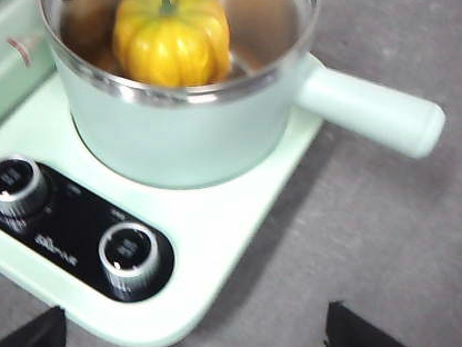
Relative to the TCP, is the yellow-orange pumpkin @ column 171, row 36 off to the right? No
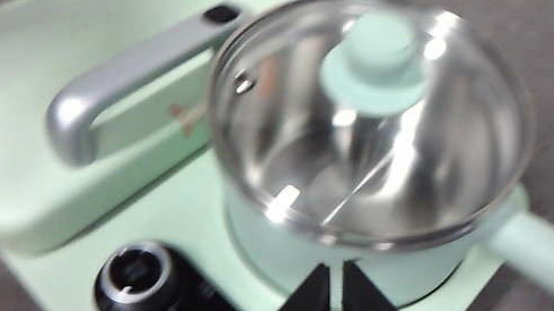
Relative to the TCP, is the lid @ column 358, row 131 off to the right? Yes
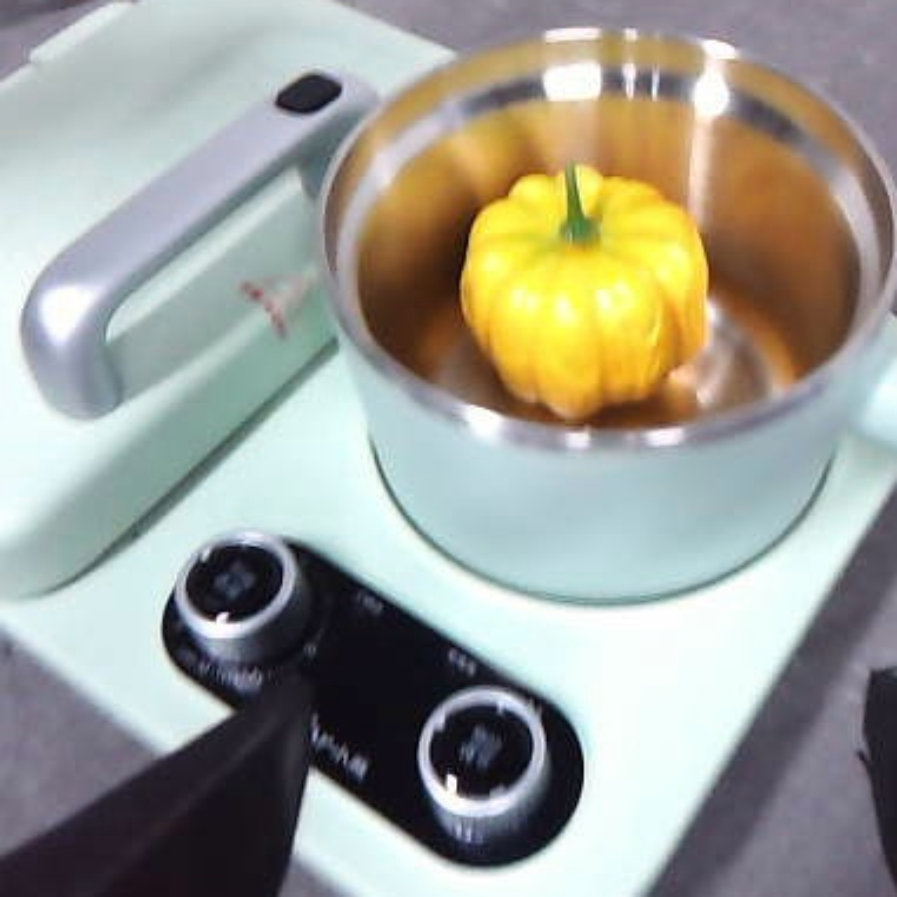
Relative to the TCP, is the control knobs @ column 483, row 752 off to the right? No
